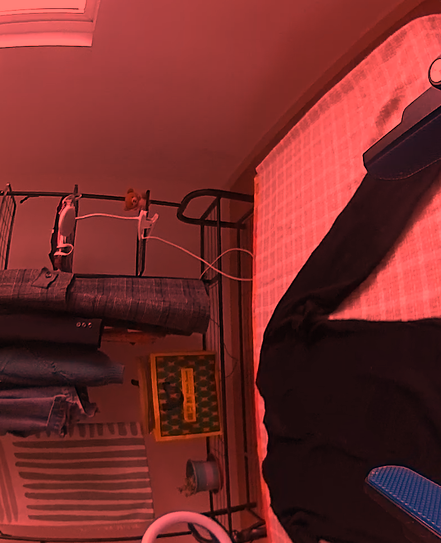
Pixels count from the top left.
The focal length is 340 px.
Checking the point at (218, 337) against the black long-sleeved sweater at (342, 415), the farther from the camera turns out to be the point at (218, 337).
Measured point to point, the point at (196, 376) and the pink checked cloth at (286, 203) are 75.9cm apart.
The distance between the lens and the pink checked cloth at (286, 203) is 75.4cm.
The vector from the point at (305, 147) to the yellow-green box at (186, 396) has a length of 93.0cm.
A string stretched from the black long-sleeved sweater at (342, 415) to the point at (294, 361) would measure 16.8cm.
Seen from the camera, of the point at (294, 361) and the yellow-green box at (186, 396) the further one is the yellow-green box at (186, 396).
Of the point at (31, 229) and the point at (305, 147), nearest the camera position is the point at (305, 147).
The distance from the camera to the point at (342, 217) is 55.1cm.
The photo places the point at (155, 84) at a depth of 119.3cm.
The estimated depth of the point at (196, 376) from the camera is 122.8cm.
